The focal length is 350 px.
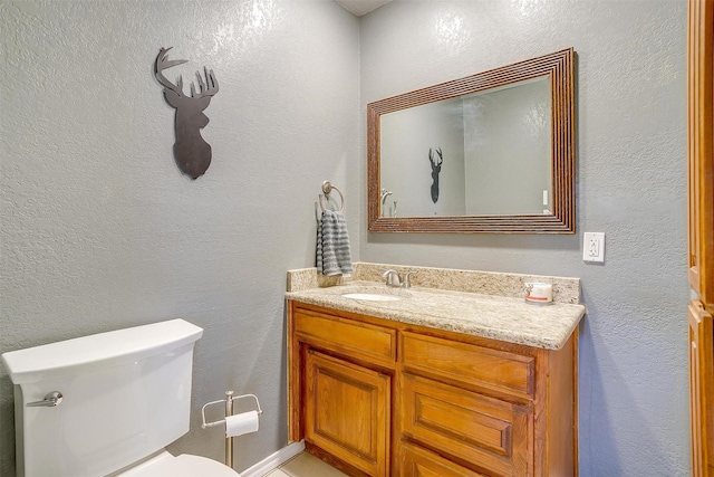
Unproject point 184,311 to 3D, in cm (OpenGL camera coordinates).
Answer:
(-69, -29, -142)

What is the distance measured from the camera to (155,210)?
1.33 metres

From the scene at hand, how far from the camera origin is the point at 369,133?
2.14 m

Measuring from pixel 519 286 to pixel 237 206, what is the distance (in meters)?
1.33

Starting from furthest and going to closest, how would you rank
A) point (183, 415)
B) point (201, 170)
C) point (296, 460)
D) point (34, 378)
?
point (296, 460)
point (201, 170)
point (183, 415)
point (34, 378)

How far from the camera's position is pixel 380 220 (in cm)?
209

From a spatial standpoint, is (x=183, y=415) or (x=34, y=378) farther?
(x=183, y=415)

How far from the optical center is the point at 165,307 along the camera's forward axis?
1364 mm

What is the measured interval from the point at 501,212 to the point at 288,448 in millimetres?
1581

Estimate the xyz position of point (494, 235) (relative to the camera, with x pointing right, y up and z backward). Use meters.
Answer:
(0.66, 0.02, -1.69)

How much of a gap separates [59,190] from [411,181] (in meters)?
1.53

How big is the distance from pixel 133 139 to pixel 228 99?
442 mm

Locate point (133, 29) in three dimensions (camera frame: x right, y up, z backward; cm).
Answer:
(-80, 74, -126)

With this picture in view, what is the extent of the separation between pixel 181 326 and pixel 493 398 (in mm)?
1105

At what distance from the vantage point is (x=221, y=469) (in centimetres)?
110

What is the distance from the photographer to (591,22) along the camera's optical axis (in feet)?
4.70

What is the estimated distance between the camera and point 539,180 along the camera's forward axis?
1562 mm

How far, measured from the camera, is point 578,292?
1.46 metres

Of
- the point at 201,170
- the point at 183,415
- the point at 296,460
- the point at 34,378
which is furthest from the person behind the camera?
the point at 296,460

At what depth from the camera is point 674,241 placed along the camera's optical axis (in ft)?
4.19

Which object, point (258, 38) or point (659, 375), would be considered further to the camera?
point (258, 38)

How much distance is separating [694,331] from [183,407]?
5.01ft

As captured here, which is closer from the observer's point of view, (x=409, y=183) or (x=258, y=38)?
(x=258, y=38)
